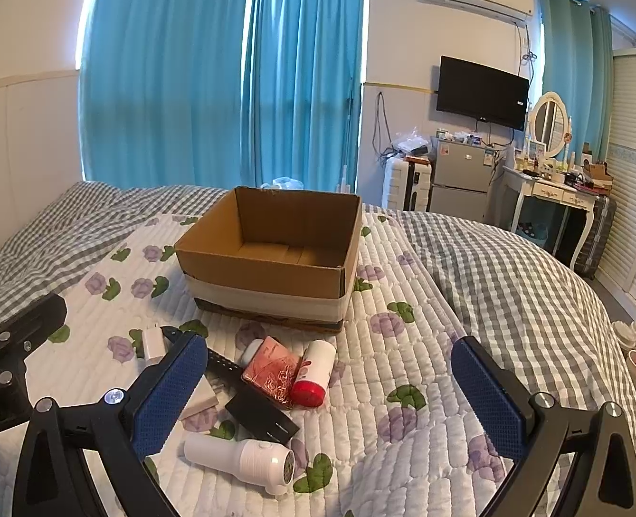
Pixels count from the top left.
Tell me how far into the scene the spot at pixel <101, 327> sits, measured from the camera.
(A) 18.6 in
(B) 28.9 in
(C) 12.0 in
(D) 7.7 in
C
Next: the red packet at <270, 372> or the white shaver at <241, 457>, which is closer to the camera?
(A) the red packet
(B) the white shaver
B
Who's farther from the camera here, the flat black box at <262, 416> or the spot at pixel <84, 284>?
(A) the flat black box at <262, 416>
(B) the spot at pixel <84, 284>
B
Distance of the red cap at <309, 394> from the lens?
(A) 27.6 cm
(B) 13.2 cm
A
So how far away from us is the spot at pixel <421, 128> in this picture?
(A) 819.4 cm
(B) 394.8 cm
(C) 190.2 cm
C
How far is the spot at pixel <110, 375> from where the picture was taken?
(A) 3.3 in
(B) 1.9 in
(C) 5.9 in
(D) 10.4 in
D
